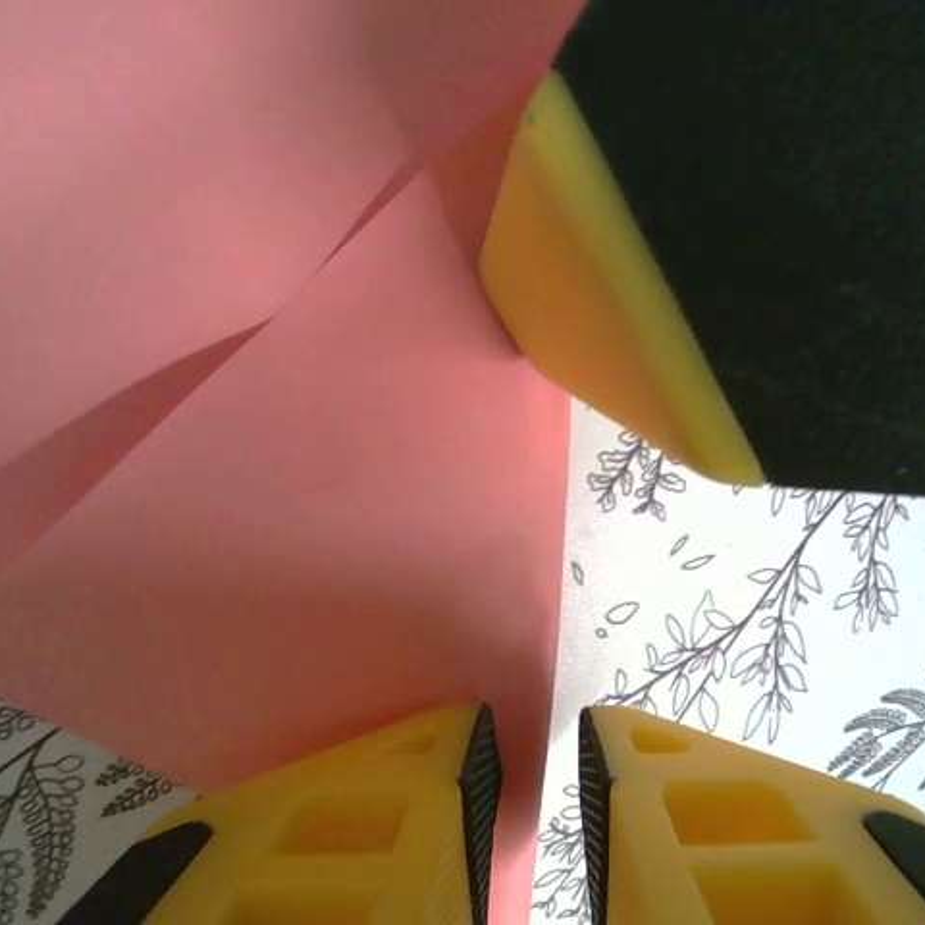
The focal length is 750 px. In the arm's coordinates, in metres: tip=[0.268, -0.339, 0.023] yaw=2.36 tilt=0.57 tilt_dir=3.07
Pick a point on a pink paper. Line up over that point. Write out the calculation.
Pink paper: pixel (317, 559)
Spot straight below the gripper: (516, 718)
Error right in the picture: about -0.025 m
Error up in the picture: about 0.024 m
Picture right, in the arm's axes = (cos(yaw), sin(yaw)) = (cos(2.36), sin(2.36)) = (-0.710, 0.704)
Picture up, in the arm's axes = (-sin(yaw), cos(yaw)) = (-0.704, -0.710)
Move = error right * picture right + error up * picture up = -0.025 * (-0.710, 0.704) + 0.024 * (-0.704, -0.710) = (0.001, -0.035) m
Target = tip + move = (0.268, -0.339) + (0.001, -0.035) = (0.269, -0.374) m
Distance to move = sqrt(0.001^2 + (-0.035)^2) = 0.035 m
Lined up before the move (within 0.02 m)? 0.035 >= 0.02, so no
